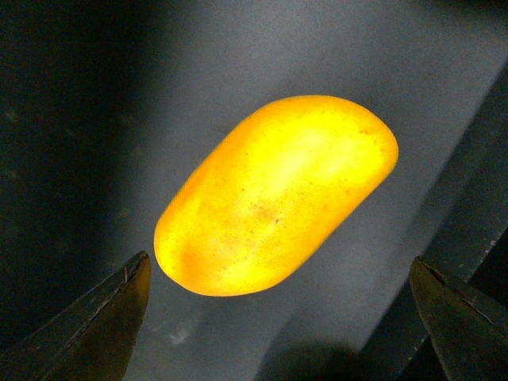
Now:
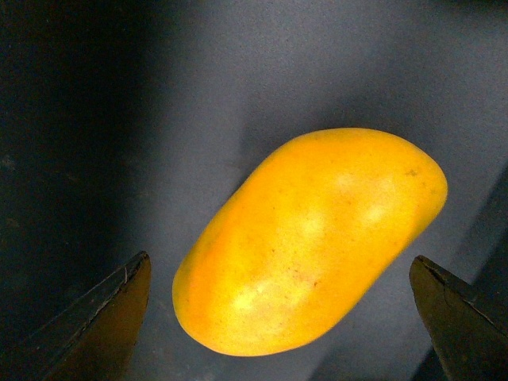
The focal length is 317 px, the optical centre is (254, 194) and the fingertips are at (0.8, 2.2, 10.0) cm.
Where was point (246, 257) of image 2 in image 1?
[220, 195]
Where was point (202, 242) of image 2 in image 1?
[185, 188]
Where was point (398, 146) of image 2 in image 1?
[356, 110]
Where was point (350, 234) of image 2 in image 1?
[309, 179]
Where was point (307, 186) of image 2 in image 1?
[276, 136]
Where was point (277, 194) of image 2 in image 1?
[251, 142]
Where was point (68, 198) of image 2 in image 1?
[65, 152]
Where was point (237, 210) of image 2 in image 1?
[216, 157]
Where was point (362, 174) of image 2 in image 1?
[323, 129]
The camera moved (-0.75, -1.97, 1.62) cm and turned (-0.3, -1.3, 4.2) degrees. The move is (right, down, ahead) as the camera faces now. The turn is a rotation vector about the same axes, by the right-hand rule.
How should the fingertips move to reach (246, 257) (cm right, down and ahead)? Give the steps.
Match in image 1: (220, 195)
Lens distortion: small
Corrected for the turn = (220, 195) rotated by (0.3, 1.3, -4.2) degrees = (227, 196)
Disparity in y = 196 - 257 = -61 px
Pixels from centre = 196 - 194 = 2 px
Depth = (focal length · move down - pixels from centre · move ahead) / disparity = (317 · (-1.97) - 2 · 1.62) / (-61) = (-624.49 - 3.24) / (-61) = -627.73 / (-61) = 10.3 cm
Right of the camera = (x - centre x) · depth / focal length = (246 - 254) · 10.3 / 317 = -0.3 cm
Down from the camera = (y - centre y) · depth / focal length = (257 - 194) · 10.3 / 317 = 2.0 cm
From the fingertips = (right, down, depth) - fingertips = (-0.3, 2.0, 10.3) - (0.8, 2.2, 10.0) = (-1.1, -0.2, 0.3) cm
Between the fingers? yes
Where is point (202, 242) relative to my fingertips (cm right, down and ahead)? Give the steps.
Match in image 1: (185, 188)
Lens distortion: small
Corrected for the turn = (185, 188) rotated by (0.3, 1.3, -4.2) degrees = (192, 191)
Disparity in y = 191 - 242 = -51 px
Pixels from centre = 191 - 194 = -3 px
Depth = (focal length · move down - pixels from centre · move ahead) / disparity = (317 · (-1.97) - (-3) · 1.62) / (-51) = (-624.49 - (-4.86)) / (-51) = -619.63 / (-51) = 12.1 cm
Right of the camera = (x - centre x) · depth / focal length = (202 - 254) · 12.1 / 317 = -2.0 cm
Down from the camera = (y - centre y) · depth / focal length = (242 - 194) · 12.1 / 317 = 1.8 cm
From the fingertips = (right, down, depth) - fingertips = (-2.0, 1.8, 12.1) - (0.8, 2.2, 10.0) = (-2.8, -0.4, 2.1) cm
Between the fingers? no
